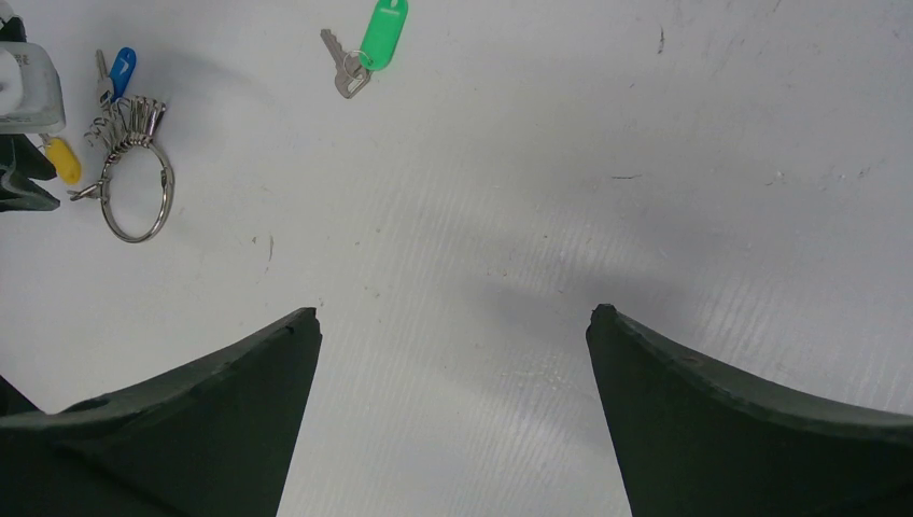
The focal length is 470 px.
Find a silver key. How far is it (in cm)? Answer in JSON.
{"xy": [106, 85], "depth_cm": 38.2}
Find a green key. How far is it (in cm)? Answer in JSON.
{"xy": [375, 37], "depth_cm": 28.2}
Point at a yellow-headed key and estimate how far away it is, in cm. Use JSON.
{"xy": [65, 162], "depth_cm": 40.3}
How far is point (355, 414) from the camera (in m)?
0.292
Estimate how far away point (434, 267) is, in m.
0.273
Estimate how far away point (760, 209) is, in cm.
21.1
